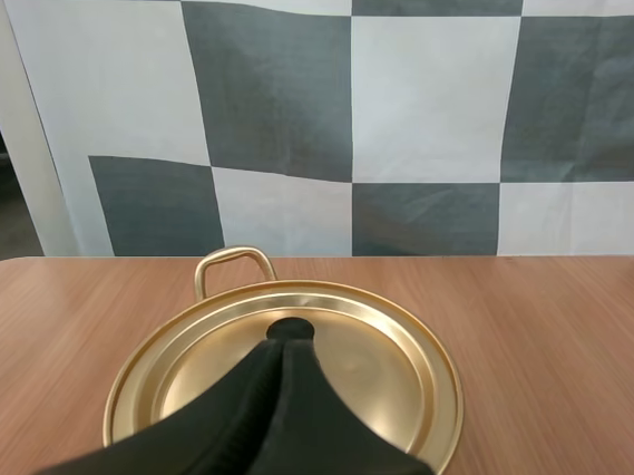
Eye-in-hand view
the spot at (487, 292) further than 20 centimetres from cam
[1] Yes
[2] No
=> 1
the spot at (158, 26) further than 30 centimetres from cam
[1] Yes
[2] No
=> 1
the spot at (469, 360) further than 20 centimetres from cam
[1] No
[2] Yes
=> 2
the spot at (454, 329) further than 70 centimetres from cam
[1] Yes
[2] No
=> 2
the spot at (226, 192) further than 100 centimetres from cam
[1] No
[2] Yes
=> 1
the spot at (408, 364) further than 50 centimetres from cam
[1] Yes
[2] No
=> 2
